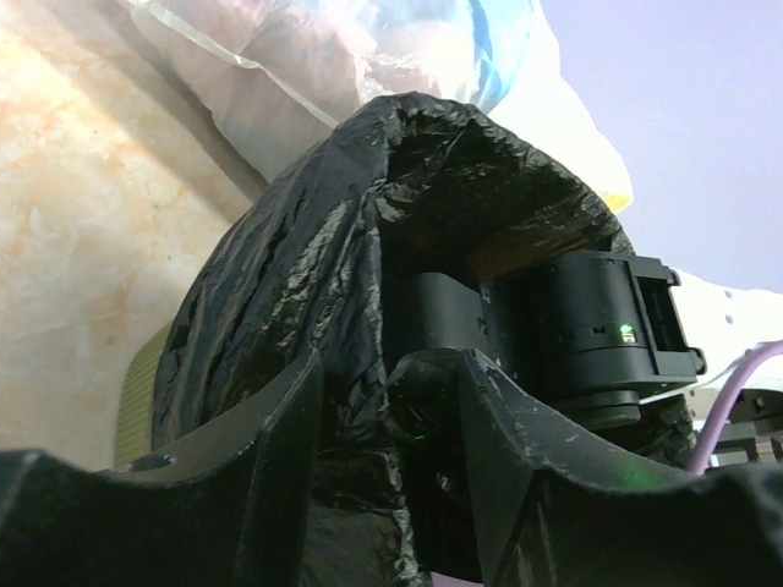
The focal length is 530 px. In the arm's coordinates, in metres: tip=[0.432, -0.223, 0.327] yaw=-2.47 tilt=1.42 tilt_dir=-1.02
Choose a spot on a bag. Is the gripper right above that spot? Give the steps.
Bag: pixel (293, 245)
Spot straight below the gripper: (101, 490)
Error right in the image ≈ -0.027 m (measured in the arm's xy plane; from this camera angle, the point appears right of the landing spot)
Error up in the image ≈ 0.035 m
Image right, in the arm's axes = (cos(yaw), sin(yaw)) = (cos(-2.47), sin(-2.47)) = (-0.783, -0.622)
Image up, in the arm's axes = (-sin(yaw), cos(yaw)) = (0.622, -0.783)
Move = error right · image right + error up · image up = -0.027 · (-0.783, -0.622) + 0.035 · (0.622, -0.783) = (0.043, -0.011) m
Goal = tip + move = (0.432, -0.223) + (0.043, -0.011) = (0.475, -0.234) m
Distance to move = √(0.043² + (-0.011)²) = 0.044 m
Lined up (within 0.02 m)? 0.044 ≥ 0.02, so no
